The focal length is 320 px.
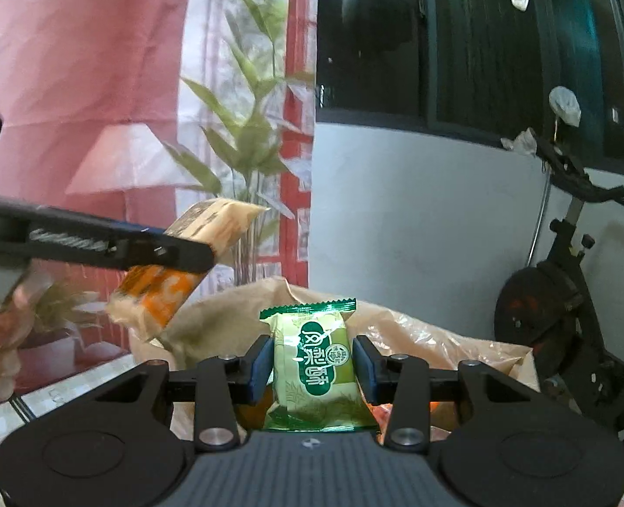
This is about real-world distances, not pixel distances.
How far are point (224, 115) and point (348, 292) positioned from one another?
84.9cm

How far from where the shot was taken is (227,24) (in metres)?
0.569

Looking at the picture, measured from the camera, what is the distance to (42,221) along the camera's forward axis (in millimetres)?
103

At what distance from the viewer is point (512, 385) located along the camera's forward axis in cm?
6.9

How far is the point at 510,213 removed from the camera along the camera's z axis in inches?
50.53

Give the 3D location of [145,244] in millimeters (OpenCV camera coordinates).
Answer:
(-81, -5, 144)

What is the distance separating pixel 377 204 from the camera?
47.20 inches

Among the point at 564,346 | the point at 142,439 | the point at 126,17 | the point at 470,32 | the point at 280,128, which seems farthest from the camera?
the point at 470,32

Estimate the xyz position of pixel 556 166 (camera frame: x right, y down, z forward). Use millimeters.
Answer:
(849, -310, 867)

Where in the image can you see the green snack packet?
[312, 363]

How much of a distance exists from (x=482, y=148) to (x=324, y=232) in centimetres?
77.5

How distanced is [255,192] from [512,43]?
161.9 centimetres

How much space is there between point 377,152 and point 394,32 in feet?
2.092

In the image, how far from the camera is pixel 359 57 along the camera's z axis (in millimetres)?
1206

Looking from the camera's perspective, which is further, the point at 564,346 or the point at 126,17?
the point at 564,346

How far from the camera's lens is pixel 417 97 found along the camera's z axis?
1.274m

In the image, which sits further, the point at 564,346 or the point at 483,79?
the point at 483,79

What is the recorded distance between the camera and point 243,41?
60.9cm
